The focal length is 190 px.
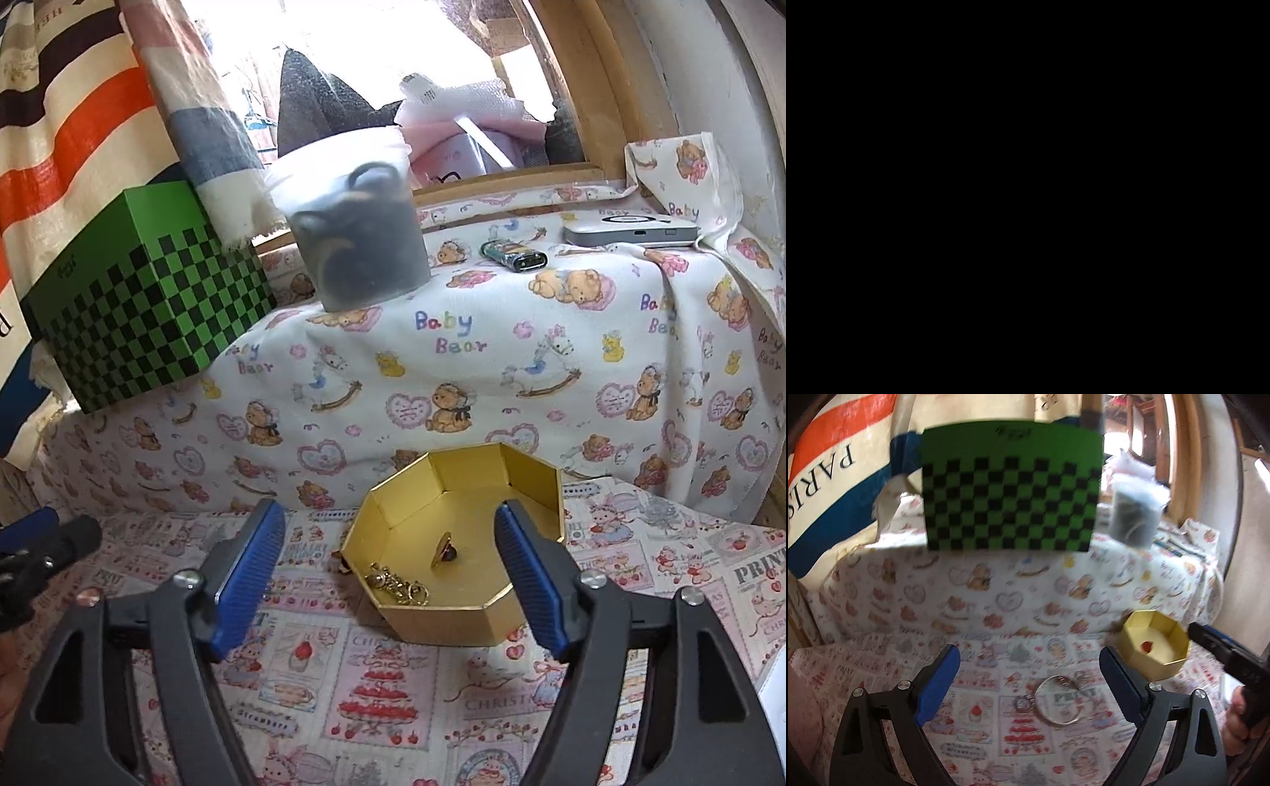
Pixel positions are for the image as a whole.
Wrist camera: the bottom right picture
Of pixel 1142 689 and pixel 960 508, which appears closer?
pixel 1142 689

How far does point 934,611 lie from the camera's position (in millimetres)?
235

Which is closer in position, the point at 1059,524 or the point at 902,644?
the point at 1059,524

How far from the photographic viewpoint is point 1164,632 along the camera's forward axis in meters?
0.269

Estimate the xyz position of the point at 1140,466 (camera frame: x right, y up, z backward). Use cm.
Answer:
(27.7, 31.5, -30.8)

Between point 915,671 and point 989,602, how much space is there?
138 millimetres

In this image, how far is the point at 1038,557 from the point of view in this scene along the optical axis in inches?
8.26

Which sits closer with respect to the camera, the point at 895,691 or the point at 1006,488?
the point at 895,691

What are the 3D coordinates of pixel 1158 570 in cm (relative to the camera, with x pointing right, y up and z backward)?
(19.7, 3.7, -22.8)

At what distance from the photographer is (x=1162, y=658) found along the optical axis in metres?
0.228

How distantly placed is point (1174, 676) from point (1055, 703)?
192 millimetres

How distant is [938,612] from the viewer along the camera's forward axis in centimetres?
23.8

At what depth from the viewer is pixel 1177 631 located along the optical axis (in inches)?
9.47

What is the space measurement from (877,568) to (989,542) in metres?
0.170

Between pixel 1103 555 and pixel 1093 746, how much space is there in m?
0.223

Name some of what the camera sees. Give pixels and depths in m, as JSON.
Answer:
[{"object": "printed cloth", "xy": [980, 735], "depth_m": 0.142}]

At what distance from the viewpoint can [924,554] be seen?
0.630ft

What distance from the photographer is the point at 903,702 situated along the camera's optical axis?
5.4 centimetres
